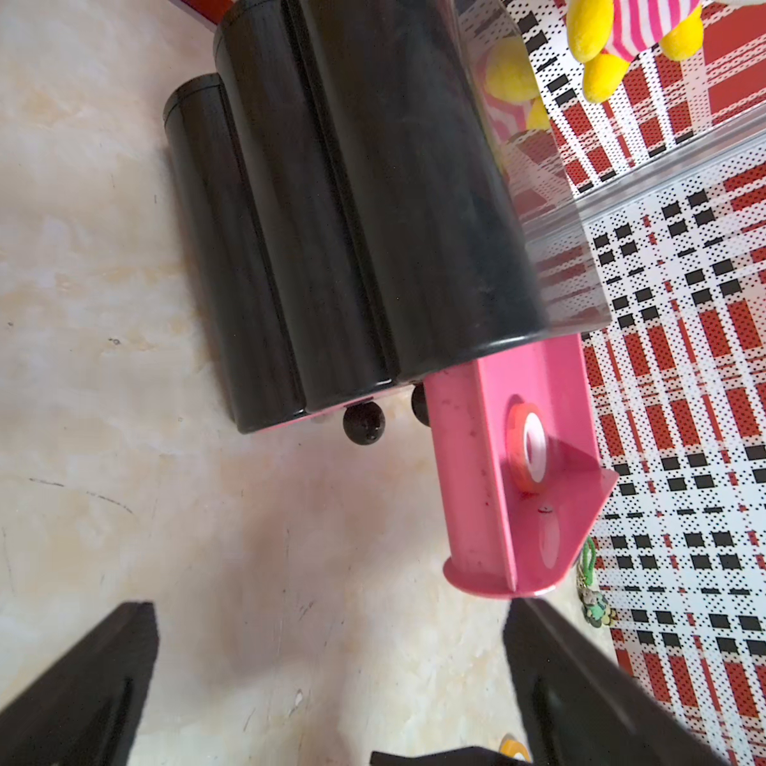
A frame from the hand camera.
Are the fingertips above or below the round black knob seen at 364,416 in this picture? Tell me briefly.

The fingertips appear below the round black knob seen at 364,416 in the picture.

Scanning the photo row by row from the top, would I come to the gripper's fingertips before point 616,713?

Yes.

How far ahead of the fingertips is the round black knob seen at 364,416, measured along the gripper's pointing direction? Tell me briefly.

7.7 inches along the approach axis.

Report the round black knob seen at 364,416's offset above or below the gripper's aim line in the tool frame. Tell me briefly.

You'd move 2.8 inches down.

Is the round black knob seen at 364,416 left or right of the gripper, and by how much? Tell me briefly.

Maybe 1.0 inches right.

